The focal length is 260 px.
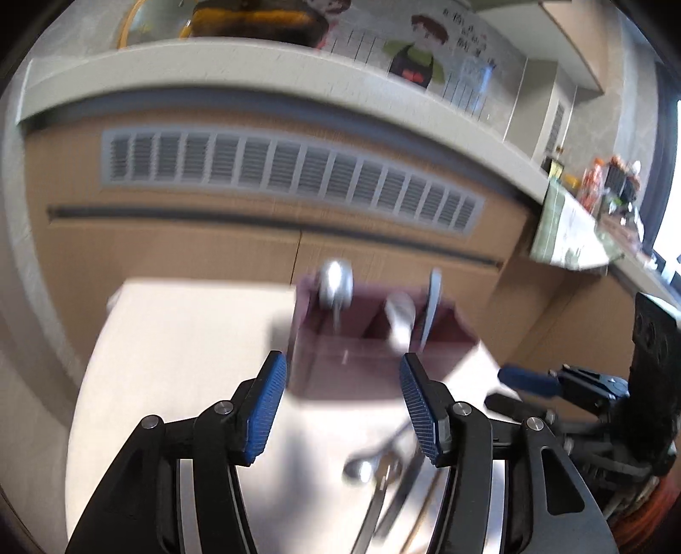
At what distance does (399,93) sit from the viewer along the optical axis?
240 mm

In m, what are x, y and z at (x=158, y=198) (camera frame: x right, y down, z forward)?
(-0.235, -0.116, 0.262)

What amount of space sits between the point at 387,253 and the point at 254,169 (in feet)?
0.777

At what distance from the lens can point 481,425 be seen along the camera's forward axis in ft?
0.211

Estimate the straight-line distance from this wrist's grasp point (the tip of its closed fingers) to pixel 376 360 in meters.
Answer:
0.094

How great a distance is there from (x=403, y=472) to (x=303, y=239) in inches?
12.44

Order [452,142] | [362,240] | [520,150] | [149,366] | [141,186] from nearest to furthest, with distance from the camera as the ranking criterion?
[149,366] → [141,186] → [452,142] → [362,240] → [520,150]

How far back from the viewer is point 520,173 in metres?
0.342

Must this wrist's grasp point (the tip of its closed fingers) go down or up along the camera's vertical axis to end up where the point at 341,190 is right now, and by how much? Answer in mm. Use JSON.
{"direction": "up", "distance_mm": 163}

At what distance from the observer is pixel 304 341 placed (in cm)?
19.6

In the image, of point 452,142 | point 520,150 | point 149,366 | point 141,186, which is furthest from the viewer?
point 520,150

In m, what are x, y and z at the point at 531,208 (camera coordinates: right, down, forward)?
(0.400, -0.169, 0.426)

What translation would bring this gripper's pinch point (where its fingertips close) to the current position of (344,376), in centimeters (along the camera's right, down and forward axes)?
(0.3, 4.4, 9.5)

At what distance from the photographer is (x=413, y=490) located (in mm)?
195

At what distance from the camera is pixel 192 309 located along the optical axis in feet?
1.007

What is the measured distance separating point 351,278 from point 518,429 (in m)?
0.212

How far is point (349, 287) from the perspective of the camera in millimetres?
259

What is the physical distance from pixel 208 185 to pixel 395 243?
28.9 cm

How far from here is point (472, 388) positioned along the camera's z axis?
330 millimetres

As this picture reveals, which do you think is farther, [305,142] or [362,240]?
[362,240]

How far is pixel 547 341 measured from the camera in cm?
68.7

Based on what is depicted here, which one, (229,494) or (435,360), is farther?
(435,360)

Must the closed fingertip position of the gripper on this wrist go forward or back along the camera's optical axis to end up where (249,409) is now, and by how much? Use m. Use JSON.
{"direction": "back", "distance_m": 0.055}

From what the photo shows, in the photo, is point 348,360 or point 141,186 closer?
point 348,360

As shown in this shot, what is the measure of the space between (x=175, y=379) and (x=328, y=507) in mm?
196

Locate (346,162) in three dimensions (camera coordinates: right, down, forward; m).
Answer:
(0.006, -0.160, 0.305)

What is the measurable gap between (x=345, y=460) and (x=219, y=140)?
37.0 cm
